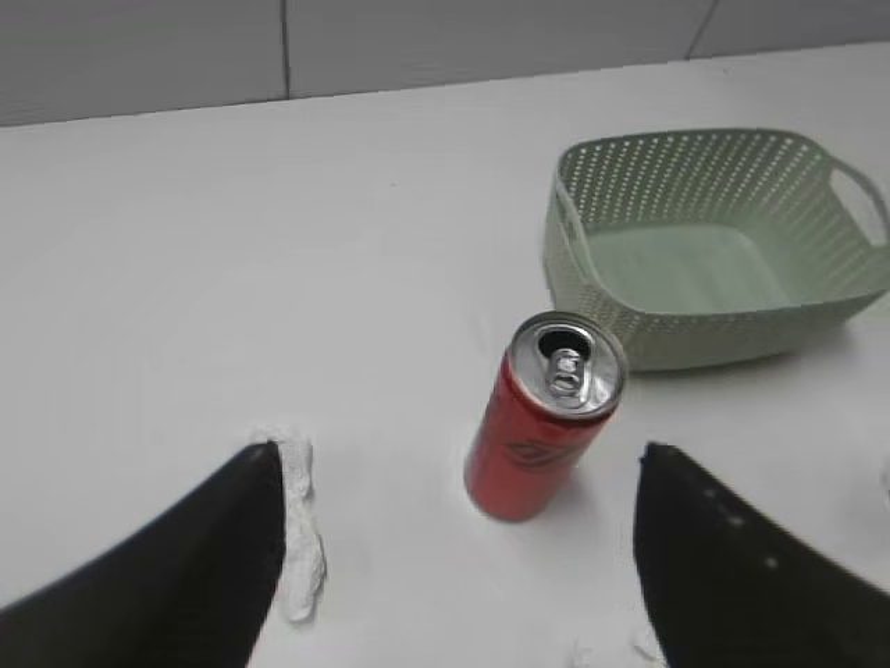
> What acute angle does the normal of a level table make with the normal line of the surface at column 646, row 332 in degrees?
84
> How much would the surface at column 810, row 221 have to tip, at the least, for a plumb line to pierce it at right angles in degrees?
81
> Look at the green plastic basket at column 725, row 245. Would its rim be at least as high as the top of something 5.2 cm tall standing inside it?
yes
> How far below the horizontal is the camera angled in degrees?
56
